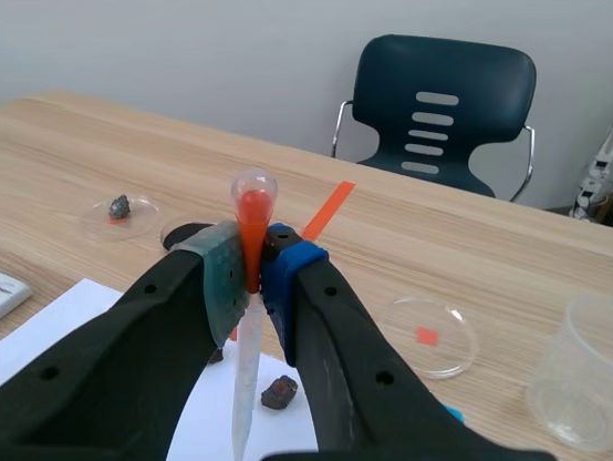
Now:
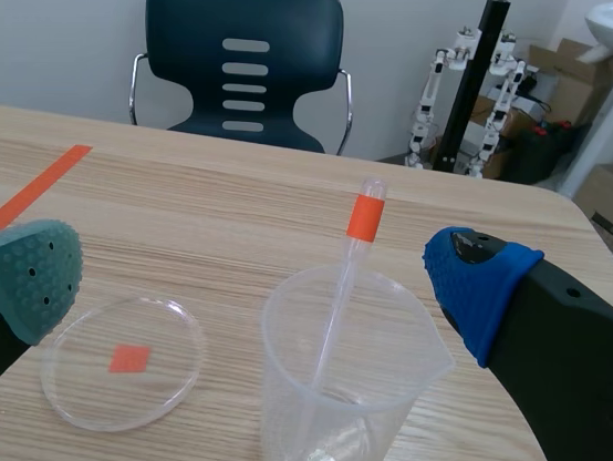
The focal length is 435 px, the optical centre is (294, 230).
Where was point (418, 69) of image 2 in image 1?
[597, 124]
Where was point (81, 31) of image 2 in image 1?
[299, 79]
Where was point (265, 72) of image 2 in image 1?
[450, 122]
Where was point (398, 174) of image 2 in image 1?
[607, 234]
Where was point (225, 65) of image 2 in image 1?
[415, 114]
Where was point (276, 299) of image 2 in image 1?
[574, 309]
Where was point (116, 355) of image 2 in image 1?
[418, 332]
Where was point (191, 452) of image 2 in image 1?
[480, 401]
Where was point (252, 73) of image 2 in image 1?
[438, 123]
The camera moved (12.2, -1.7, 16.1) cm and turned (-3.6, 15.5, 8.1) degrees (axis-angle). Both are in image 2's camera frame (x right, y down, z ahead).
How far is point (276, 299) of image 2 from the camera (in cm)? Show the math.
Same point in image 1: (574, 309)
Lens distortion: small
Without the rotation = (574, 309) rotated by (3.6, -15.5, -8.1) degrees = (433, 246)
Shift in x = 433 - 276 = 157 px
Pixels from centre = 433 - 294 = 139 px
Depth = (focal length * move right - pixels from centre * move ahead) / shift = (435 * 12.2 - 139 * 16.1) / 157 = (5307 - 2237.9) / 157 = 3069.1 / 157 = 19.5 cm
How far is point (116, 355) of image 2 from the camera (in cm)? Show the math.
Same point in image 1: (418, 332)
Lens distortion: small
Without the rotation = (418, 332) rotated by (3.6, -15.5, -8.1) degrees = (307, 291)
Shift in x = 307 - 116 = 191 px
Pixels from centre = 307 - 294 = 13 px
Depth = (focal length * move right - pixels from centre * move ahead) / shift = (435 * 12.2 - 13 * 16.1) / 191 = (5307 - 209.3) / 191 = 5097.7 / 191 = 26.7 cm
